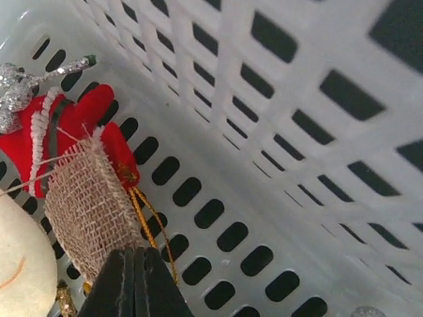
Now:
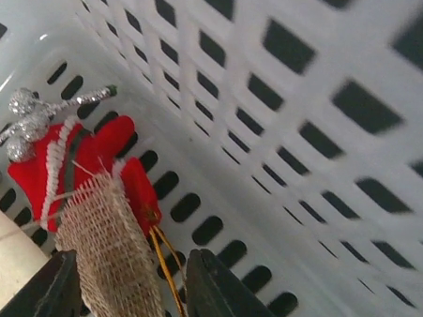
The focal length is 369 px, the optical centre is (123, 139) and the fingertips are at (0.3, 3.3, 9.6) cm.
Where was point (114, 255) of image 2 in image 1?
[98, 213]
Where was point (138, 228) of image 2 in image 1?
[120, 187]
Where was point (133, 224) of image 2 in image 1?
[116, 184]
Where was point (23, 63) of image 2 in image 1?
[8, 40]
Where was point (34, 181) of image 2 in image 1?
[20, 150]
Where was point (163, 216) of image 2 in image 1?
[143, 178]
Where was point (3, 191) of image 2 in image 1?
out of view
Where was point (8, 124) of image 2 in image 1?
out of view
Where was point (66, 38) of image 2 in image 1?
[48, 15]
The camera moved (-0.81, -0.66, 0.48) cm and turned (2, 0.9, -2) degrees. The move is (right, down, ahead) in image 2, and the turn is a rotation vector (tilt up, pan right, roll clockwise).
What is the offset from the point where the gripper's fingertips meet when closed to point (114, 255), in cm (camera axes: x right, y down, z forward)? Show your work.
Same point in image 1: (98, 213)
Lens distortion: small
Corrected for the turn = (98, 213) rotated by (-2, -0.9, 2) degrees = (89, 226)
Shift in y = 226 - 255 = -29 px
Pixels from centre = 226 - 139 = 87 px
Depth = (focal length * move down - pixels from centre * move ahead) / shift = (369 * (-0.66) - 87 * 0.48) / (-29) = (-243.54 - 41.76) / (-29) = -285.3 / (-29) = 9.8 cm
Right of the camera = (x - centre x) * depth / focal length = (114 - 123) * 9.8 / 369 = -0.2 cm
Down from the camera = (y - centre y) * depth / focal length = (255 - 139) * 9.8 / 369 = 3.1 cm
Offset = (right, down, depth) - fingertips = (-0.2, 3.1, 9.8) - (0.3, 3.3, 9.6) = (-0.5, -0.2, 0.2) cm
Between the fingers? yes
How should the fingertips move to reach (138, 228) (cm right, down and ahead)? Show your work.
Same point in image 1: (120, 187)
Lens distortion: small
Corrected for the turn = (120, 187) rotated by (-2, -0.9, 2) degrees = (112, 200)
Shift in y = 200 - 228 = -28 px
Pixels from centre = 200 - 139 = 61 px
Depth = (focal length * move down - pixels from centre * move ahead) / shift = (369 * (-0.66) - 61 * 0.48) / (-28) = (-243.54 - 29.28) / (-28) = -272.82 / (-28) = 9.7 cm
Right of the camera = (x - centre x) * depth / focal length = (138 - 123) * 9.7 / 369 = 0.4 cm
Down from the camera = (y - centre y) * depth / focal length = (228 - 139) * 9.7 / 369 = 2.3 cm
Offset = (right, down, depth) - fingertips = (0.4, 2.3, 9.7) - (0.3, 3.3, 9.6) = (0.1, -1.0, 0.1) cm
Between the fingers? maybe
